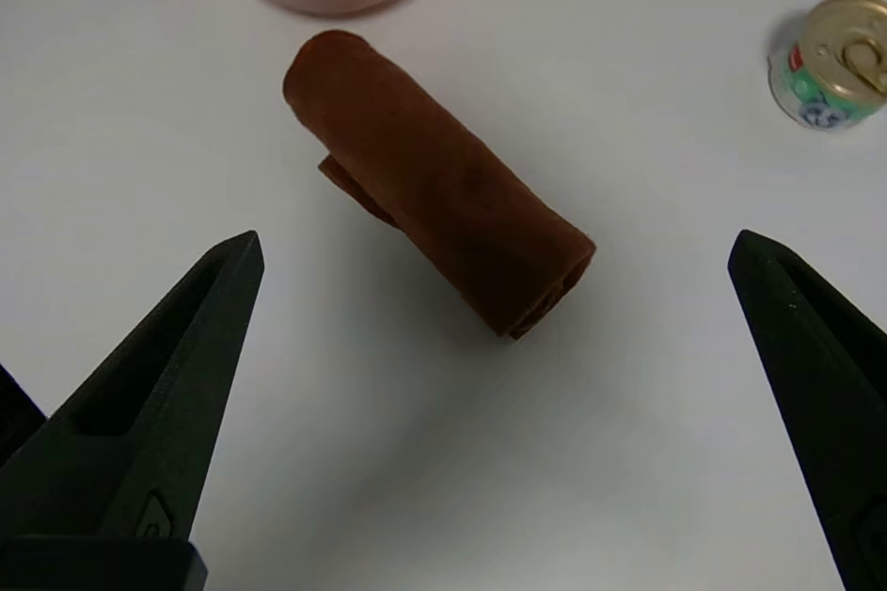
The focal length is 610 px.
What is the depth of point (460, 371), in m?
0.309
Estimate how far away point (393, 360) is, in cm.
30.9
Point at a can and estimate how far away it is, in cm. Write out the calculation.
Position in the image: (847, 67)
Endpoints: (815, 8), (874, 112)
Apparent span = sqrt((874 - 815)^2 + (112 - 8)^2) = 120 px
True span: about 6.6 cm
Depth = focal length * true span / apparent span = 610 * 6.6 / 120 = 33.5 cm
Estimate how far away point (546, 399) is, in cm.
30.6
